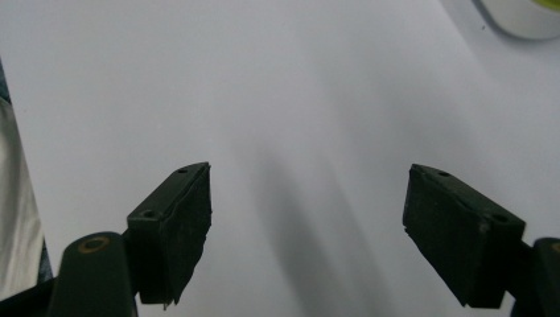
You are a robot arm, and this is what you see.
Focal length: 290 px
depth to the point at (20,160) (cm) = 26
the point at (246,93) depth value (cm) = 16
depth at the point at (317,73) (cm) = 16
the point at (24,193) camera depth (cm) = 25
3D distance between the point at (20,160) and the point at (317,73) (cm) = 28
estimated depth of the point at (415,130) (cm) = 15
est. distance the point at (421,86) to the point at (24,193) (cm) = 33
